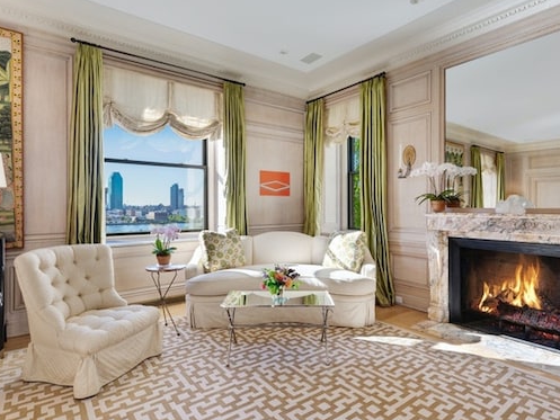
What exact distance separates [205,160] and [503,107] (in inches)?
148

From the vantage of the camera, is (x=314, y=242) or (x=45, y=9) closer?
(x=45, y=9)

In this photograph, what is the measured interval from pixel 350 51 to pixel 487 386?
3785 millimetres

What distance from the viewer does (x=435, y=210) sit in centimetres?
374

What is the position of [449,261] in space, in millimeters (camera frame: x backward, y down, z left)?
(-3663, 565, -1849)

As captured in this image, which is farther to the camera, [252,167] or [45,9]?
[252,167]

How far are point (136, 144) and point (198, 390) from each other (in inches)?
127

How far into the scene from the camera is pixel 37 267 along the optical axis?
2658 millimetres

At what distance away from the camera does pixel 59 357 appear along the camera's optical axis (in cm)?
253

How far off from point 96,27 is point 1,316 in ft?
9.92

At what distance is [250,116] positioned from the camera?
522 centimetres

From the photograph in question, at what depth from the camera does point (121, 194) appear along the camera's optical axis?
445 centimetres

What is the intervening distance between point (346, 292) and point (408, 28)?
2.92 m

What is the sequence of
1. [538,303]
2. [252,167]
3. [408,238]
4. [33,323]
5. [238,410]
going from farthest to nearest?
[252,167] → [408,238] → [538,303] → [33,323] → [238,410]

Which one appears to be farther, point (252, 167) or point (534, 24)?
point (252, 167)

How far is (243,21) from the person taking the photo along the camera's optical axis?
3649mm

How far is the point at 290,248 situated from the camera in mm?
4729

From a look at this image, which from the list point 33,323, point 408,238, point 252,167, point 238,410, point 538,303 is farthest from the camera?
point 252,167

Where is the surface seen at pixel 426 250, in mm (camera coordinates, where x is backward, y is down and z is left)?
(-3983, 479, -1736)

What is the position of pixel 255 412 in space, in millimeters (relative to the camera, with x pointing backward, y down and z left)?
(-2158, 1263, 150)

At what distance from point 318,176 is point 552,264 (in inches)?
129

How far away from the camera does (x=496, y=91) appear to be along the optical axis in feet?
11.1

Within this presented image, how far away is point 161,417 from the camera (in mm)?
2139
